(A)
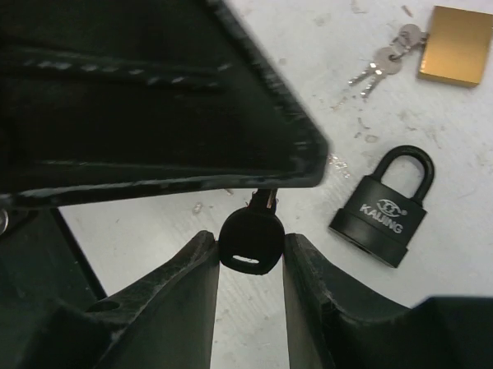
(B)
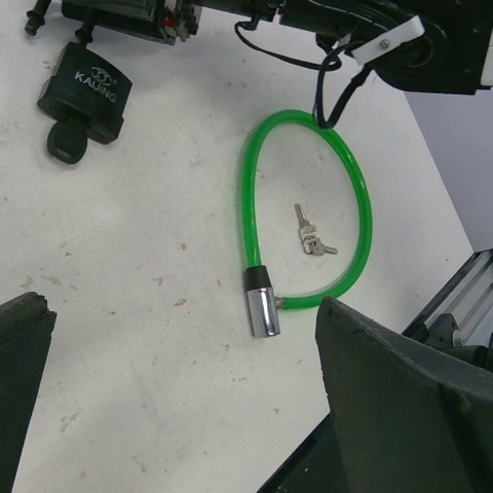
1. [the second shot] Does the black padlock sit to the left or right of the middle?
Left
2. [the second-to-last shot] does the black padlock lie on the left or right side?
Right
